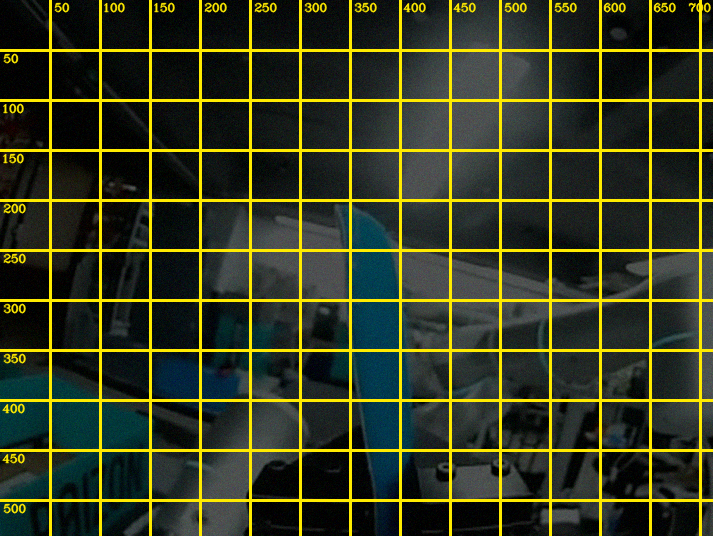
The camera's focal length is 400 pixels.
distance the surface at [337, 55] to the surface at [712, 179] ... 2.9 m
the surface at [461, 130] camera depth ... 2.2 m
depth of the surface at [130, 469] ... 0.6 m
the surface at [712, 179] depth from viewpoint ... 2.1 m
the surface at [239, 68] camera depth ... 2.7 m
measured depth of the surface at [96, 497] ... 0.4 m
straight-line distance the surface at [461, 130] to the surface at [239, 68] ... 1.8 m
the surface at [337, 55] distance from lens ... 2.4 m
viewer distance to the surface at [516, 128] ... 2.6 m
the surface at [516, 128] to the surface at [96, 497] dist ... 3.0 m
